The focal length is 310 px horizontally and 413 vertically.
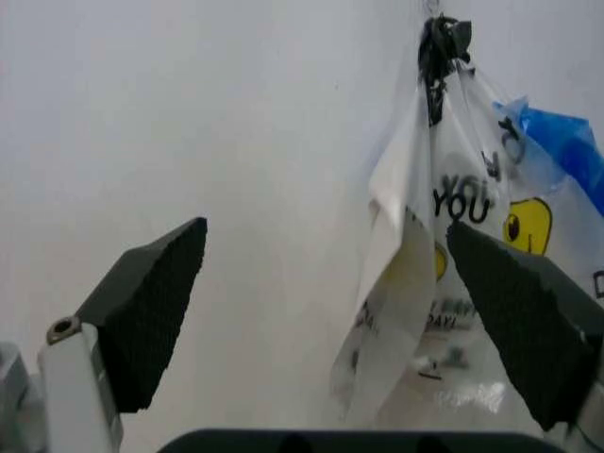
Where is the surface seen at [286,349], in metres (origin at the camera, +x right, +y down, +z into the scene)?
(-0.026, 0.150, 0.502)

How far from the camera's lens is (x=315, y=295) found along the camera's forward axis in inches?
19.44

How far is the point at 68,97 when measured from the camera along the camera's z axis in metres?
0.403

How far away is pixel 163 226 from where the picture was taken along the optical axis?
1.463ft

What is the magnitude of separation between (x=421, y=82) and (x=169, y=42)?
0.349 m

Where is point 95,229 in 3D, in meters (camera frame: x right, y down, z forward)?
(-0.296, 0.002, 0.435)

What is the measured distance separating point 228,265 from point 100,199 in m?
0.193

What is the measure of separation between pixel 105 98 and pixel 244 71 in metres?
0.190

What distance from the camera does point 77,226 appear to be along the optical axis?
431mm

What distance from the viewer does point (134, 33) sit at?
0.401 metres

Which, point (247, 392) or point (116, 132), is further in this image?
point (247, 392)

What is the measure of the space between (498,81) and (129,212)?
1.893 feet

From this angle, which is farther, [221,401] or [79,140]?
[221,401]

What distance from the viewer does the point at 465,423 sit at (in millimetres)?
507

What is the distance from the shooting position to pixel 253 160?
0.448m

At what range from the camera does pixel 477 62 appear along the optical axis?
46.6cm

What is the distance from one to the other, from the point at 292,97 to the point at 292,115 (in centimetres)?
1.9

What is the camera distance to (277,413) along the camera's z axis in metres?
0.520

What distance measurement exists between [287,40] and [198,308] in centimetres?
32.5

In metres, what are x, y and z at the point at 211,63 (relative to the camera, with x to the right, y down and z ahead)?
(-0.124, -0.170, 0.420)
